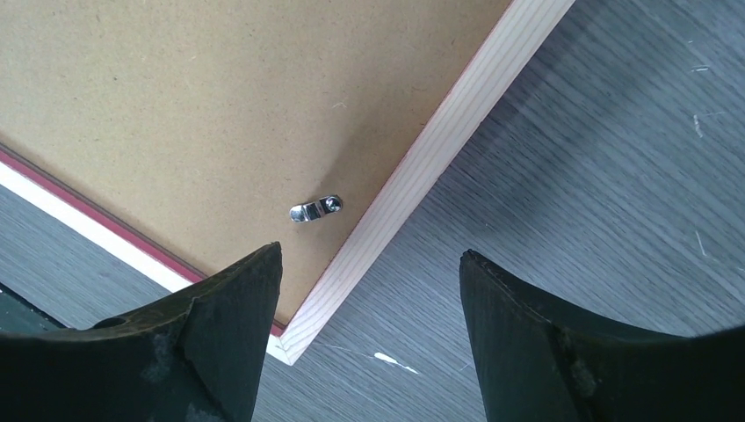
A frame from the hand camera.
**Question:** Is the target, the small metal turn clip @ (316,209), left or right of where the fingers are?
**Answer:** left

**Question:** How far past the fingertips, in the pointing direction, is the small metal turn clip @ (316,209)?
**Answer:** roughly 20 millimetres

